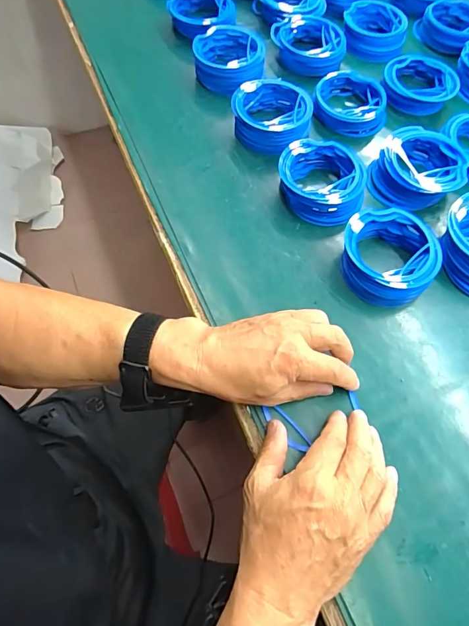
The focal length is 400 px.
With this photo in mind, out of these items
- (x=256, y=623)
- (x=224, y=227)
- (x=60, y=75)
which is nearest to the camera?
(x=256, y=623)

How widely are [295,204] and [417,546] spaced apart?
1.156 feet

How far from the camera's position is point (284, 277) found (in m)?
0.43

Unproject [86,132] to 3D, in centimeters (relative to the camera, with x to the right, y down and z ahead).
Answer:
(-54.8, -68.1, 151.5)

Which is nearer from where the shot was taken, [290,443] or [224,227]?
[290,443]

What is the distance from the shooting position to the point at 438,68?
54.9 cm

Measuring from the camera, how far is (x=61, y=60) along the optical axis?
1316mm

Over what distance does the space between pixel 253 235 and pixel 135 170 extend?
6.96 inches

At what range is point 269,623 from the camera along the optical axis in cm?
26.4

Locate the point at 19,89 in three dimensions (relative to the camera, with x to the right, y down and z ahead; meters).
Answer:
(-0.724, -0.763, 1.385)

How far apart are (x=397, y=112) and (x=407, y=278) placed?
0.31m

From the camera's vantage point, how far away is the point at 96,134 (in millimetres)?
1515

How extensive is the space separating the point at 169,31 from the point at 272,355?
0.58 meters

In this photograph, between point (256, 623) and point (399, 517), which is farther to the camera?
point (399, 517)

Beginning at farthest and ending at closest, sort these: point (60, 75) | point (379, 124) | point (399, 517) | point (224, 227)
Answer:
point (60, 75) → point (379, 124) → point (224, 227) → point (399, 517)

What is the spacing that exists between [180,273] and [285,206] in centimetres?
14.8

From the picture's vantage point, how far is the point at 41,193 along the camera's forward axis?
1.35m

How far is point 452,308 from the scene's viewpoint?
411 millimetres

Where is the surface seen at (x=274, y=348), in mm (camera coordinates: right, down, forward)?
(34, 29, 326)

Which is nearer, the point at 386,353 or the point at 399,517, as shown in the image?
the point at 399,517

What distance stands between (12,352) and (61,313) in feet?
0.15

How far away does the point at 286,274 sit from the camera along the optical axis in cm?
42.9

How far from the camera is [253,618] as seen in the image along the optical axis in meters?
0.27
